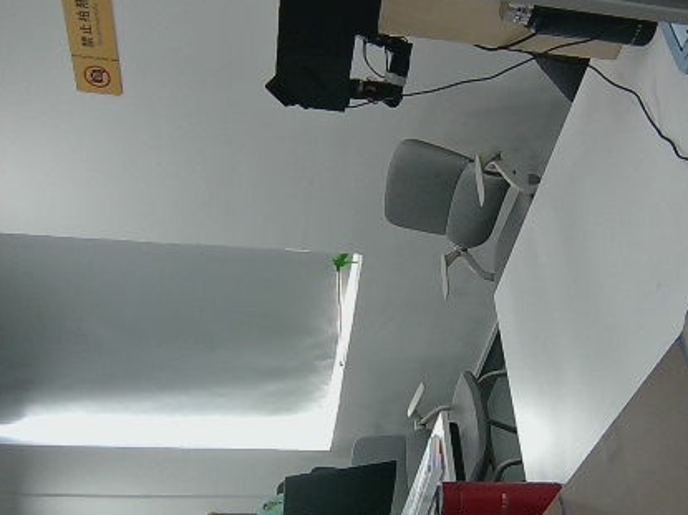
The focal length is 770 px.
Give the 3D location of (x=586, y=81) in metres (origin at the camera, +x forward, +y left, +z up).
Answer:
(1.359, -0.433, 0.315)

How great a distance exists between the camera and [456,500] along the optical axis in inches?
51.56

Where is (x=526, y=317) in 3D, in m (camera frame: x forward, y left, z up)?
(1.596, -0.387, -0.126)

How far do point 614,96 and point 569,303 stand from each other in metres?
0.371

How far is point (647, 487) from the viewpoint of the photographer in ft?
2.743

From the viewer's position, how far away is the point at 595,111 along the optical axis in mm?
1309

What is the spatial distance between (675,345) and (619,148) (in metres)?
0.499

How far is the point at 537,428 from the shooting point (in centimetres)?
147.9

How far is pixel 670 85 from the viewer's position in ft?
3.474

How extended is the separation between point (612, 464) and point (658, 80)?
559 mm

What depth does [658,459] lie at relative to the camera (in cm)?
81.6

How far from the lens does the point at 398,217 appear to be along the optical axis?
2.871 meters

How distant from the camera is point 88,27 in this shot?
2704 mm

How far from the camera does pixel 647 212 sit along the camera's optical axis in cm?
109.6

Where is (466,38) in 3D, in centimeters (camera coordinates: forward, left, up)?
(121.0, -19.3, 34.2)

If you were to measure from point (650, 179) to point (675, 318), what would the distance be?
220mm

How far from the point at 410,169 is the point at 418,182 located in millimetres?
68
